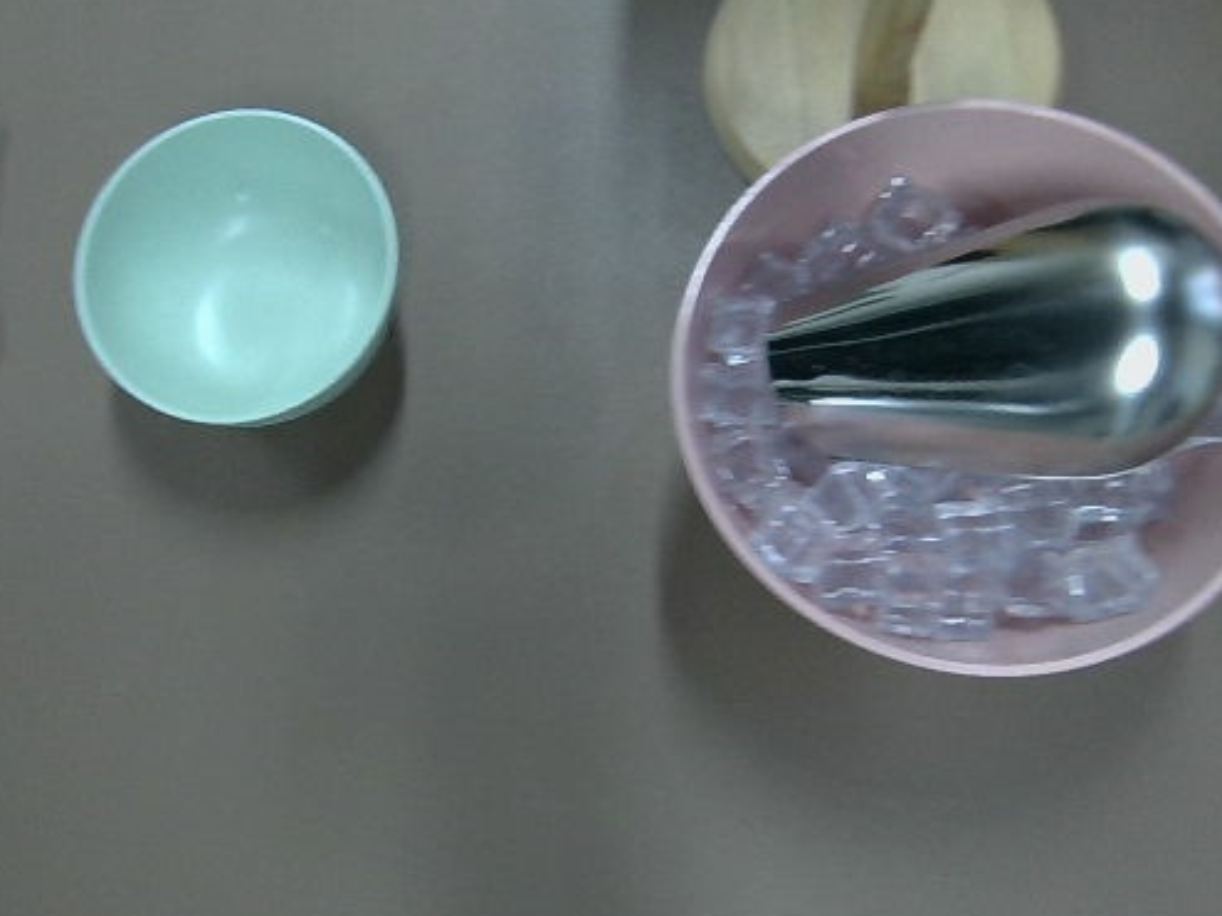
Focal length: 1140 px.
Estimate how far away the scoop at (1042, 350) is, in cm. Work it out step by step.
Real size ≈ 8.5 cm
Edge pixels: (1009, 225), (1076, 475)
Size in the image = √((1076 − 1009)² + (475 − 225)²) = 259 px
Distance = focal length × real size / size in the image = 1140 × 8.5 / 259 = 37.4 cm
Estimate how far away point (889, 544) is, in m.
0.409
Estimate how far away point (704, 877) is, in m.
0.448
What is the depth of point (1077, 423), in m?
0.365
